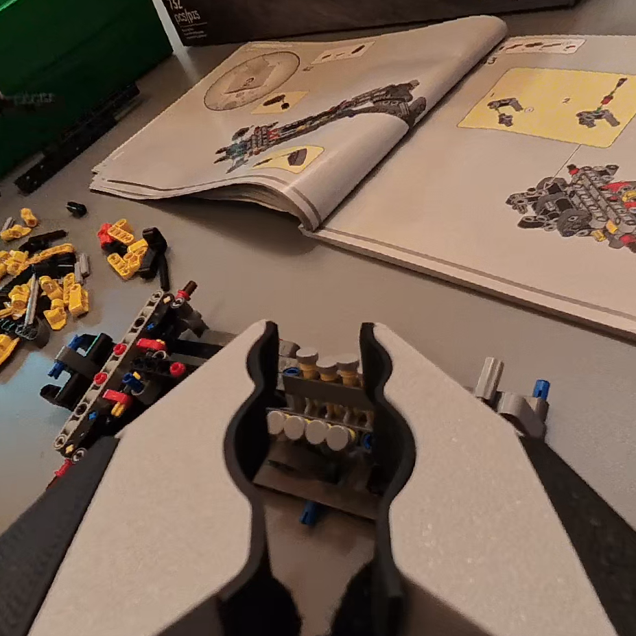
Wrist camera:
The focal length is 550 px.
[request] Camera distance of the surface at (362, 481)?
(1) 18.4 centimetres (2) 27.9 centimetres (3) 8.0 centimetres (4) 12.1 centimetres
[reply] (1)
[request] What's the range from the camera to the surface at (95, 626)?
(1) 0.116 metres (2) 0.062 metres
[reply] (2)
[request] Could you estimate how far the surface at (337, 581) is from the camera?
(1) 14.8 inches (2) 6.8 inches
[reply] (2)
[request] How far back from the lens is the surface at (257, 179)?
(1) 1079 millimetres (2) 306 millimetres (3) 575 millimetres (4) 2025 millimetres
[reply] (2)
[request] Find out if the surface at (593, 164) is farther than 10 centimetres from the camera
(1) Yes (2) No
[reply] (1)
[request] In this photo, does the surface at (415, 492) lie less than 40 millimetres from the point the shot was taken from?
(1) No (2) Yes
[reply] (1)
